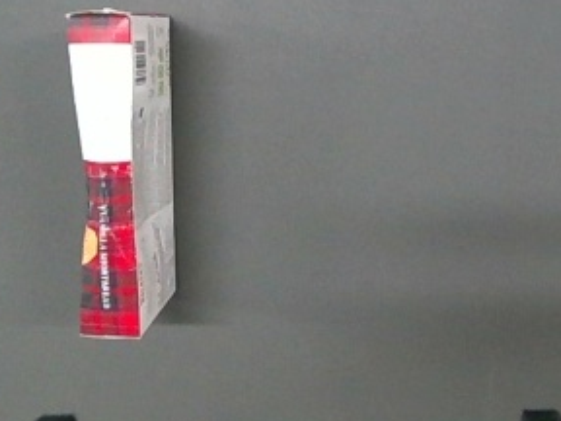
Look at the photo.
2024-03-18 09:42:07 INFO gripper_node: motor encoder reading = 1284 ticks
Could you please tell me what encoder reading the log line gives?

The log line gives an encoder reading of 1284 ticks.

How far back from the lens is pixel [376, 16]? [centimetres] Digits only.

51.7

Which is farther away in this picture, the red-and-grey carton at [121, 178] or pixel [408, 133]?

pixel [408, 133]

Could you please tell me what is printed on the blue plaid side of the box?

The plaid side of the box is actually red and black rather than blue, and its white lettering appears to include the word shortbread.

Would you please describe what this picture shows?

A slim box with a red plaid side, a blank white patch and a grey printed side sits towards the left of a plain grey surface, with small dark tips visible at the bottom corners.

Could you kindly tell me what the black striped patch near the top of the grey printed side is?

A barcode.

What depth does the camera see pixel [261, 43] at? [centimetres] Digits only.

52.8

